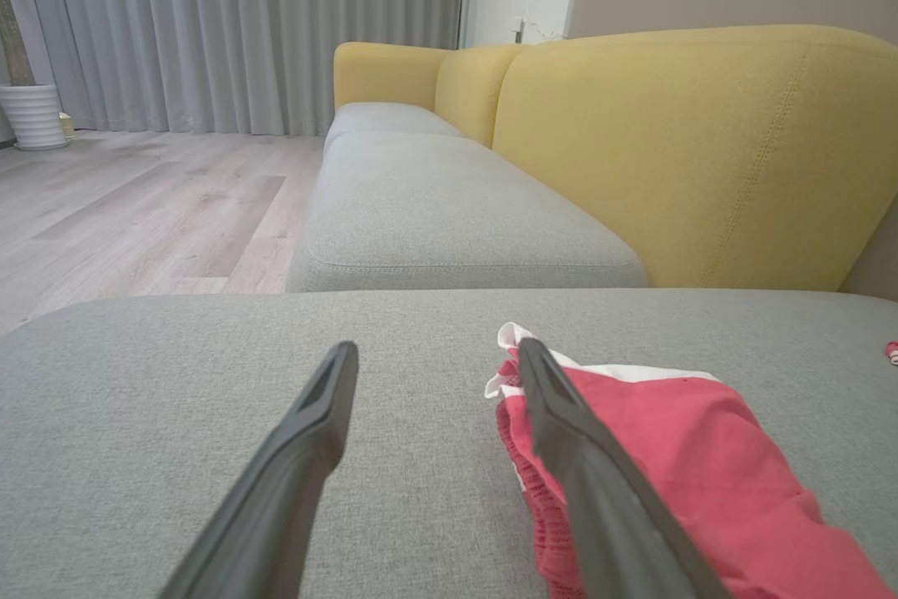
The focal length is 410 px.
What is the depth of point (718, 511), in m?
0.16
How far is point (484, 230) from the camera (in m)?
0.63
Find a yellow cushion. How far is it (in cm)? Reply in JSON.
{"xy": [728, 138], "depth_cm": 55.0}
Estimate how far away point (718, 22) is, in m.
0.91
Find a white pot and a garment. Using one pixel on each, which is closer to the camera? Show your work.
White pot: pixel (30, 101), depth ~ 230.1 cm
Garment: pixel (684, 425), depth ~ 18.8 cm
Depths: 18.8 < 230.1
Closer to the camera: garment
